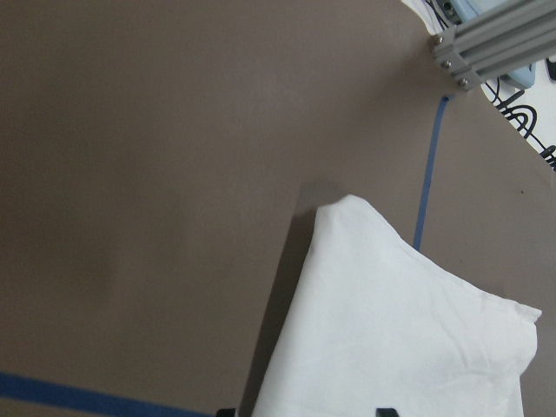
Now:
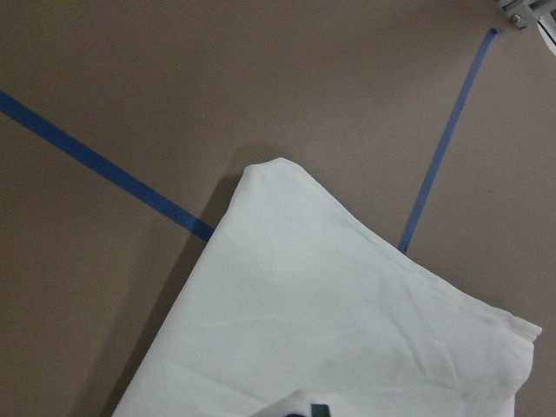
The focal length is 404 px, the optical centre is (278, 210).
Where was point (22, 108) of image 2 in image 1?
out of view
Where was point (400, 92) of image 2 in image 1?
[376, 191]
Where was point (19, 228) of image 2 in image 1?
out of view
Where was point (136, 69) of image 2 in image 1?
[99, 264]
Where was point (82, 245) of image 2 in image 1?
out of view
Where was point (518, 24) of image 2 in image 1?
[465, 88]
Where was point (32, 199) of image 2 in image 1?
out of view
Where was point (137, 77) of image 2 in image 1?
[102, 274]
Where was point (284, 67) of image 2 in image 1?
[265, 202]
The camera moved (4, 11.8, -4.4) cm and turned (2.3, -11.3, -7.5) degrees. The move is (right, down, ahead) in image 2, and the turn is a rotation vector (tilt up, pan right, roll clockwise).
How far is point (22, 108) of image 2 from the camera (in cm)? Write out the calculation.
Same point in image 1: out of view, so can't triangulate
Depth ≈ 23.1 cm
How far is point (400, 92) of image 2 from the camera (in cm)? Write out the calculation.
Same point in image 1: (376, 191)
Lens distortion: small
Corrected for the turn = (376, 191) rotated by (-2.3, 11.3, 7.5) degrees = (466, 226)
Disparity in y = 226 - 92 = 134 px
Pixels from centre = 226 - 210 = 16 px
Depth = (focal length * move down - pixels from centre * move ahead) / disparity = (404 * 11.8 - 16 * (-4.4)) / 134 = (4767.2 - (-70.4)) / 134 = 4837.6 / 134 = 36.1 cm
